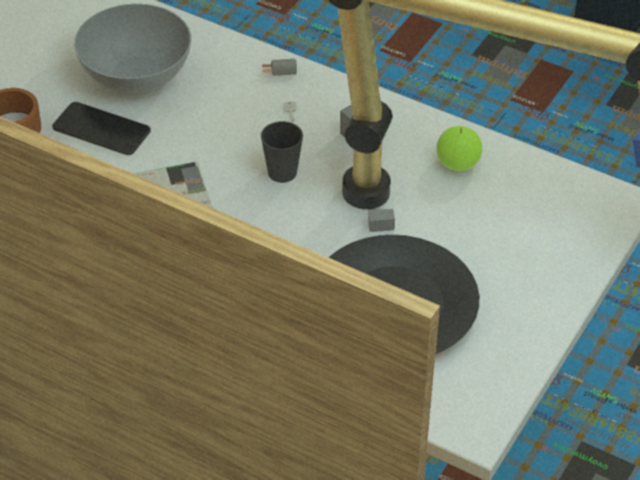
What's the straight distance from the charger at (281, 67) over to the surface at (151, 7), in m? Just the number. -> 0.25
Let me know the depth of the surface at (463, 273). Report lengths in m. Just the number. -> 2.50
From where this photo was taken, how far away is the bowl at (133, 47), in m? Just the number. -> 2.86
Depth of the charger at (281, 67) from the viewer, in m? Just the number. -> 2.82
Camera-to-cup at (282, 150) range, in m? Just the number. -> 2.59
